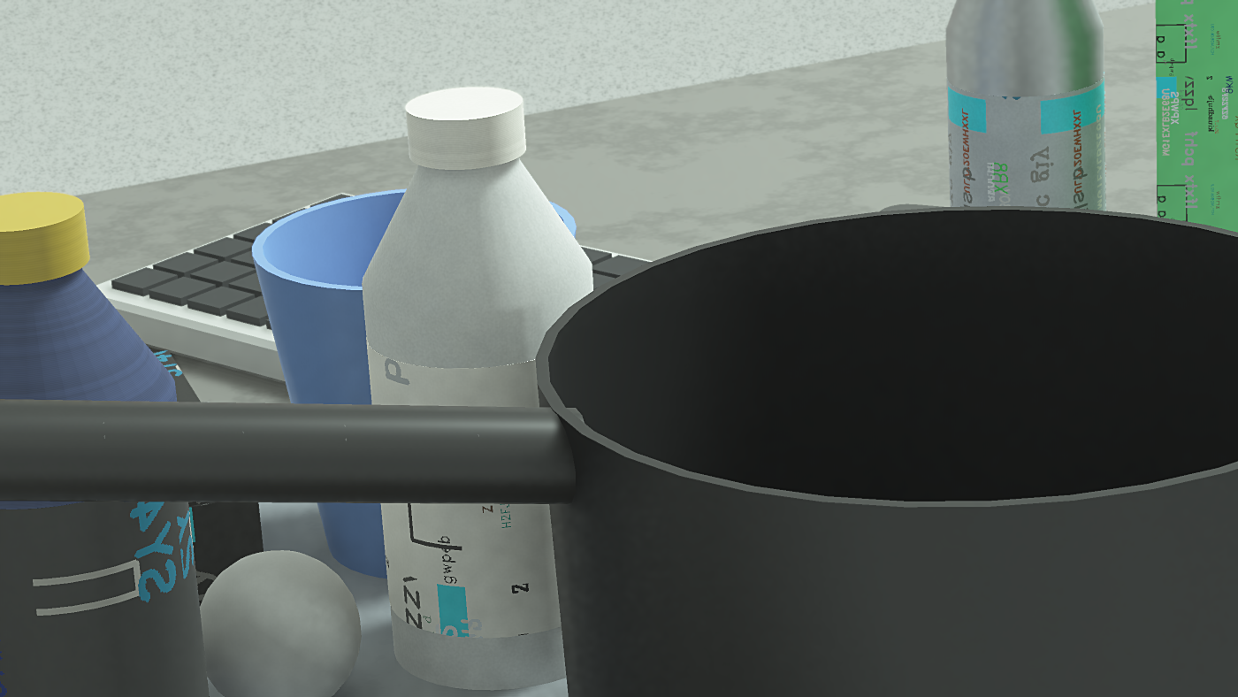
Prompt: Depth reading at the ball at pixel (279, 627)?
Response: about 90 cm

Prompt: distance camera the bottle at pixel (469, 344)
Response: about 90 cm

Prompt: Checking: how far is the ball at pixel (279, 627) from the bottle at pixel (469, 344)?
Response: about 9 cm

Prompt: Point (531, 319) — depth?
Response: about 90 cm

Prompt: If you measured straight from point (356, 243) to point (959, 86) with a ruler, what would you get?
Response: about 20 cm

